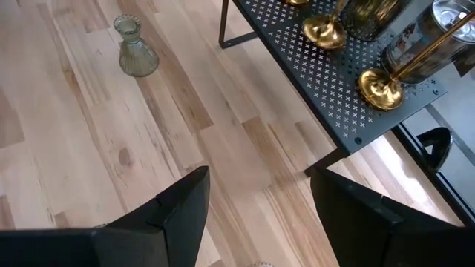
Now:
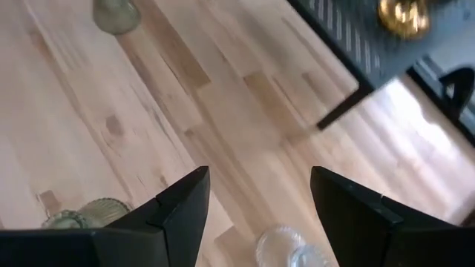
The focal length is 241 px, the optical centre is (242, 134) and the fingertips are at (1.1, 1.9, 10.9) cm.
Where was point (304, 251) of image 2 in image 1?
out of view
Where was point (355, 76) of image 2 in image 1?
[333, 139]
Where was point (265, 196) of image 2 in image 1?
[252, 234]
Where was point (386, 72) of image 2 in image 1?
[362, 138]
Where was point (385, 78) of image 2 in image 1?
[362, 143]
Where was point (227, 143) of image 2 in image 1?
[223, 182]
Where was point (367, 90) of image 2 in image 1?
[344, 153]
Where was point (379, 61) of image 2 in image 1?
[356, 128]
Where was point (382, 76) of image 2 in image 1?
[358, 141]
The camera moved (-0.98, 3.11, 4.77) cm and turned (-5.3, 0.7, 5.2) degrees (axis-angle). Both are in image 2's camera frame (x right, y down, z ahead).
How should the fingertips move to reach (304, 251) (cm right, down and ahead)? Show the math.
In image 1: out of view, so can't triangulate
Depth by eye ≈ 24.0 cm
Right of the camera = (x − centre x) × depth ÷ focal length = (304 − 242) × 24.0 ÷ 241 = 6.2 cm
Down from the camera = (y − centre y) × depth ÷ focal length = (251 − 134) × 24.0 ÷ 241 = 11.7 cm
Offset = (right, down, depth) − fingertips = (6.2, 11.7, 24.0) − (1.1, 1.9, 10.9) = (5.1, 9.8, 13.1) cm
Would the fingertips close on that exact spot? no
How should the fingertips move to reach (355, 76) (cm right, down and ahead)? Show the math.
In image 1: (333, 139)
Lens distortion: small
Corrected for the turn = (333, 139) rotated by (5.3, -0.7, -5.2) degrees = (329, 109)
Disparity in y = 109 − 76 = 33 px
Pixels from centre = 109 − 134 = -25 px
Depth = (focal length × move down − pixels from centre × move ahead) ÷ disparity = (241 × 3.11 − (-25) × 4.77) ÷ 33 = (749.51 − (-119.25)) ÷ 33 = 868.76 ÷ 33 = 26.3 cm
Right of the camera = (x − centre x) × depth ÷ focal length = (355 − 242) × 26.3 ÷ 241 = 12.3 cm
Down from the camera = (y − centre y) × depth ÷ focal length = (76 − 134) × 26.3 ÷ 241 = -6.3 cm
Offset = (right, down, depth) − fingertips = (12.3, -6.3, 26.3) − (1.1, 1.9, 10.9) = (11.2, -8.2, 15.4) cm
Would the fingertips close on that exact spot? no
